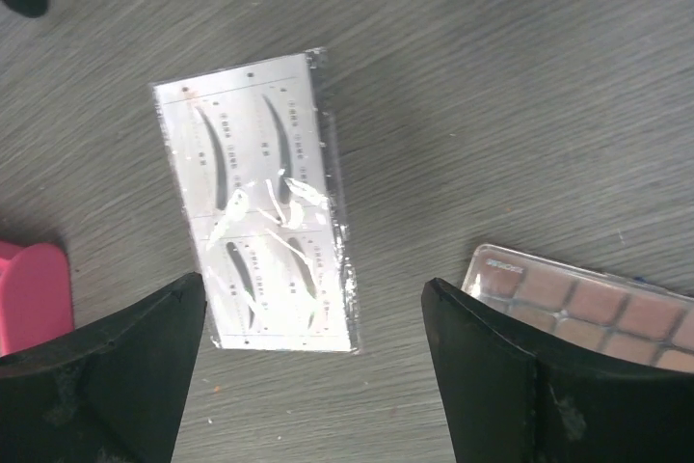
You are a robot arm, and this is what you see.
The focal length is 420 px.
Q: how long is the thing, the white eyebrow card located at [259, 198]
I need it in metres. Just the number.
A: 0.15
Q: Compute the depth of the longer brown palette located at [611, 309] in camera coordinates. I need it in metres. Just the number.
A: 0.18
